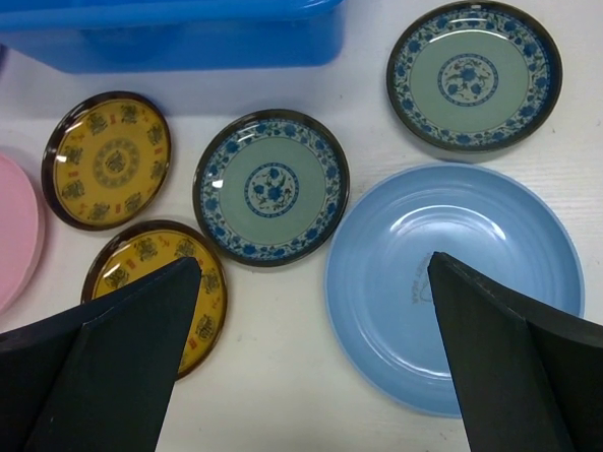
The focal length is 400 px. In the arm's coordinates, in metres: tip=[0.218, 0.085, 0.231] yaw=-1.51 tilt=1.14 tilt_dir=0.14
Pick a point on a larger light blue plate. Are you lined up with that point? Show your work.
Larger light blue plate: pixel (469, 212)
Spot straight below the gripper: (368, 293)
Error right in the picture ≈ 0.093 m
Error up in the picture ≈ 0.068 m
Picture right, in the arm's axes = (cos(yaw), sin(yaw)) = (cos(-1.51), sin(-1.51)) = (0.061, -0.998)
Picture up, in the arm's axes = (-sin(yaw), cos(yaw)) = (0.998, 0.061)
Move = error right × picture right + error up × picture up = 0.093 × (0.061, -0.998) + 0.068 × (0.998, 0.061) = (0.074, -0.089) m
Goal = tip + move = (0.218, 0.085) + (0.074, -0.089) = (0.292, -0.004) m
Length of the move = √(0.074² + (-0.089)²) = 0.116 m
Lined up (within 0.02 m)? 0.116 ≥ 0.02, so no
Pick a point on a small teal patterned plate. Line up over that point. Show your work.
Small teal patterned plate: pixel (269, 193)
Spot straight below the gripper: (368, 293)
Error right in the picture ≈ -0.092 m
Error up in the picture ≈ 0.099 m
Picture right, in the arm's axes = (cos(yaw), sin(yaw)) = (cos(-1.51), sin(-1.51)) = (0.061, -0.998)
Picture up, in the arm's axes = (-sin(yaw), cos(yaw)) = (0.998, 0.061)
Move = error right × picture right + error up × picture up = -0.092 × (0.061, -0.998) + 0.099 × (0.998, 0.061) = (0.093, 0.098) m
Goal = tip + move = (0.218, 0.085) + (0.093, 0.098) = (0.311, 0.183) m
Length of the move = √(0.093² + 0.098²) = 0.135 m
Lined up before moving (within 0.02 m)? 0.135 ≥ 0.02, so no
